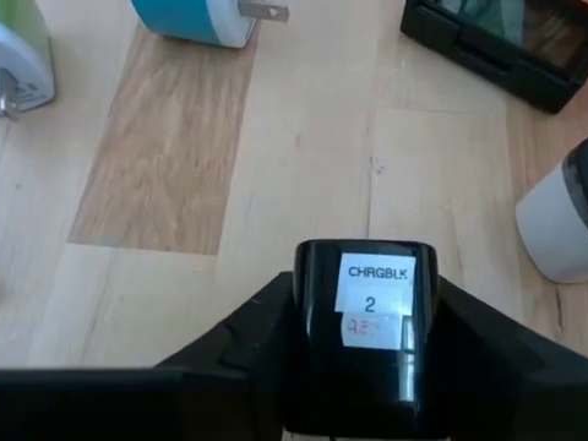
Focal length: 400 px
### Work out which of the blue charger at (x=203, y=18) and the black charger block at (x=371, y=321) is closer to the camera.
The black charger block.

### So how far is the point at (x=582, y=221) from the blue charger at (x=203, y=18)? Roughly is fine.
About 5 in.

### is the point at (x=553, y=230) nearer to camera compared to the black flat box at (x=511, y=36)
(yes/no)
Yes.

